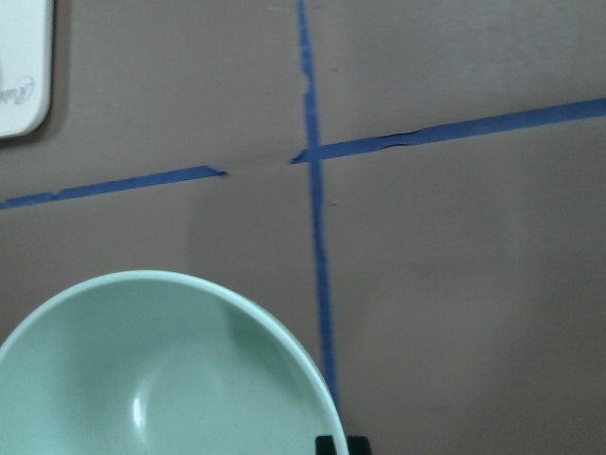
> Is pixel (x=295, y=187) nearer to the camera than the bowl at (x=161, y=371), or the other way round?
bowl at (x=161, y=371)
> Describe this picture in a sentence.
A close view from above shows a pale, round, smooth object on a flat surface marked with strips of tape, with part of a white object in a corner.
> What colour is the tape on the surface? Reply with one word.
Blue
> depth of pixel (x=510, y=100)
Measure in meters. Just the number.
0.267
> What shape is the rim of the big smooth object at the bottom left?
Its rim is curved and looks round.
> Hey, which is nearer the camera, pixel (x=151, y=102) or pixel (x=477, y=71)?
pixel (x=477, y=71)
> Can you see whether pixel (x=211, y=236) or pixel (x=545, y=128) is farther from the camera?
pixel (x=211, y=236)
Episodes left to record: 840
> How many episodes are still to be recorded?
840 episodes
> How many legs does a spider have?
A spider has eight legs.
